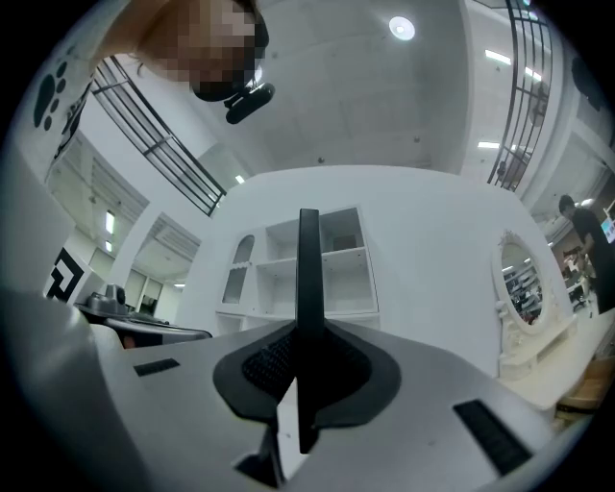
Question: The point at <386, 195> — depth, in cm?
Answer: Its depth is about 125.1 cm.

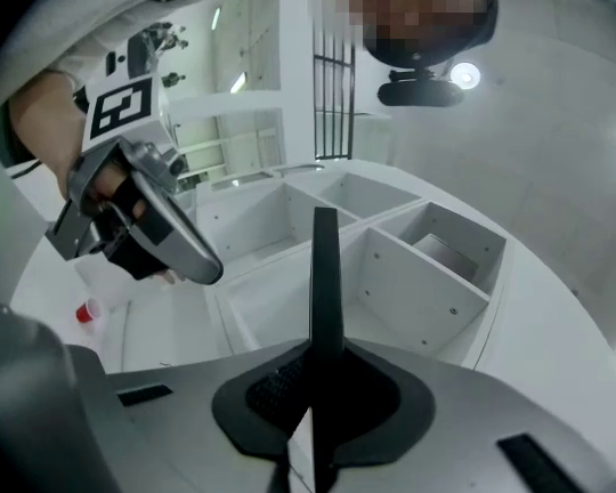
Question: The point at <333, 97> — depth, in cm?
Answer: Its depth is about 254.5 cm.

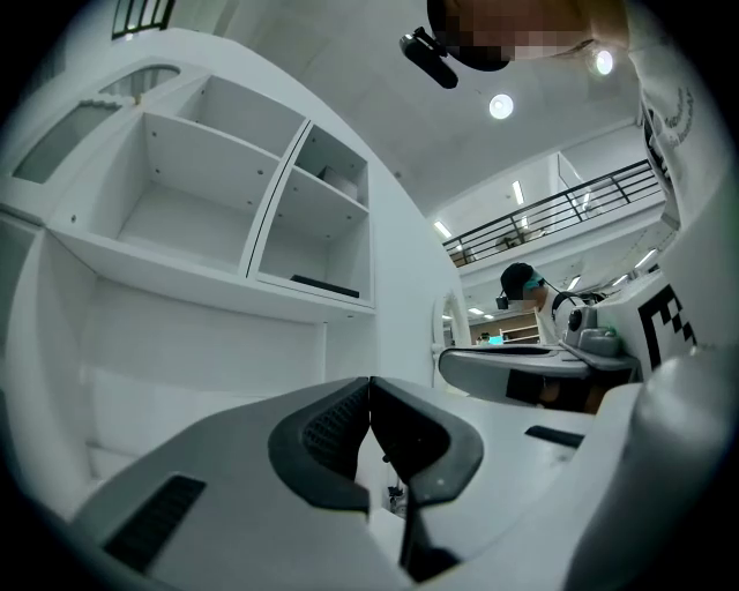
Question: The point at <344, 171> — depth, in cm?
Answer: Its depth is about 67.0 cm.

